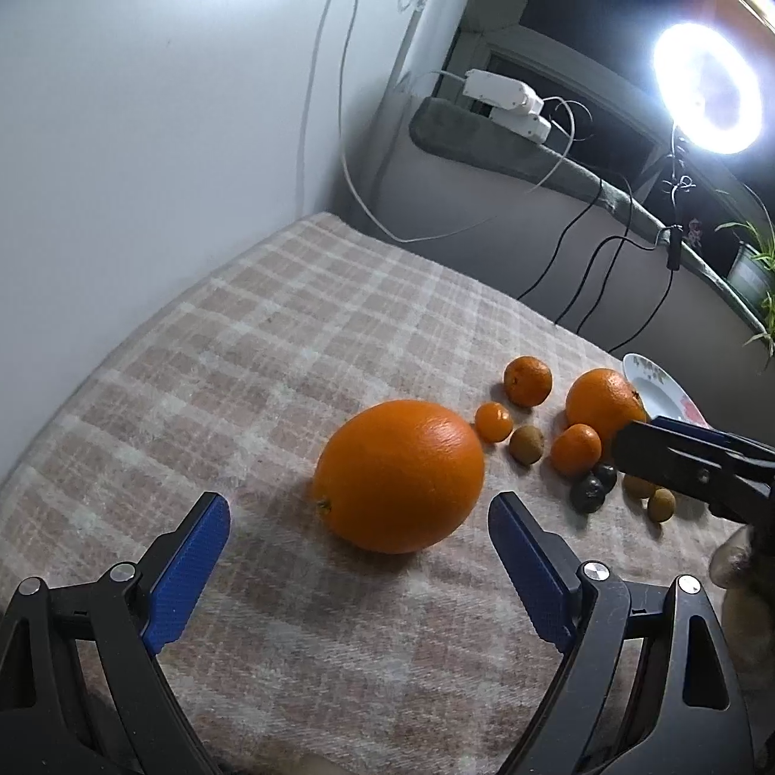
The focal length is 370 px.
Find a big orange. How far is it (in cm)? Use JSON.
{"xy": [400, 474], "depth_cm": 12.6}
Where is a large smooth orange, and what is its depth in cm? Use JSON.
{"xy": [603, 399], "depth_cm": 22.7}
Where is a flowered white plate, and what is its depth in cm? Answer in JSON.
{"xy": [665, 399], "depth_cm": 33.7}
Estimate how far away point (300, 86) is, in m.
0.23
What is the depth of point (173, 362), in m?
0.20
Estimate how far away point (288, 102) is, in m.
0.23
